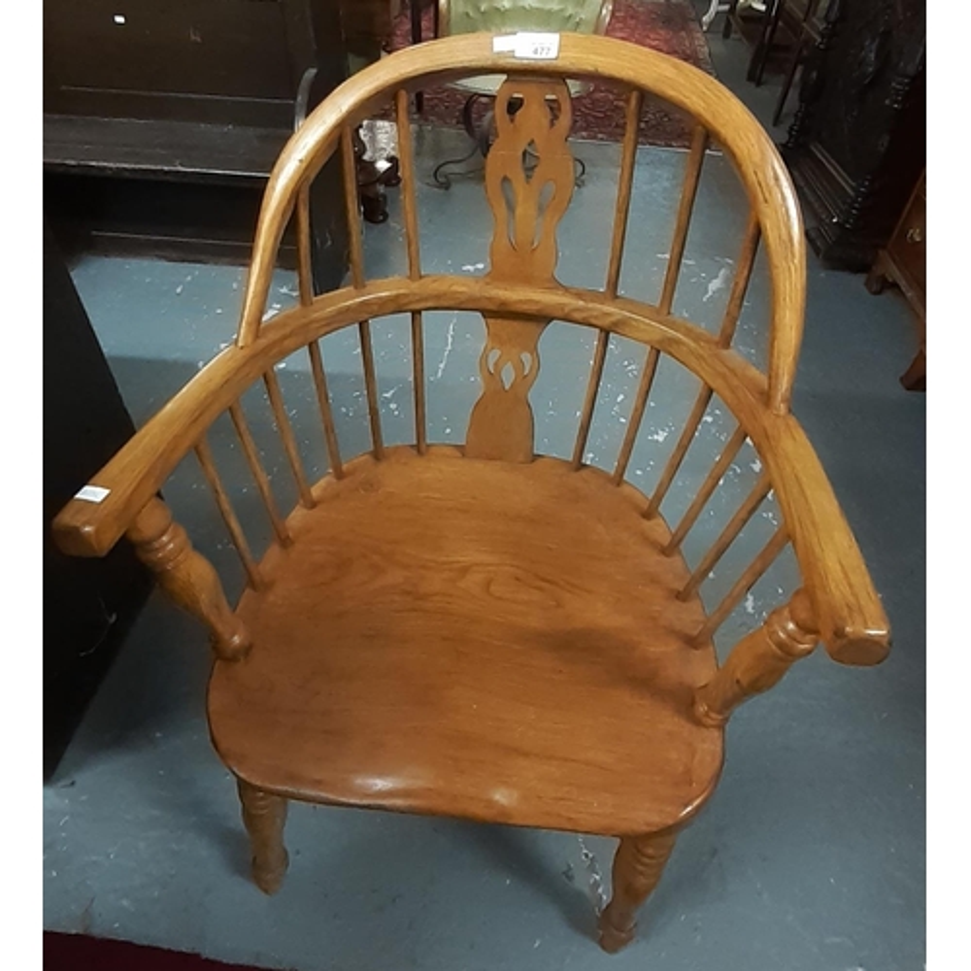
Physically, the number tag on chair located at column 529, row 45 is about 2.4 in in length.
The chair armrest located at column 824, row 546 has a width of 1.8 in.
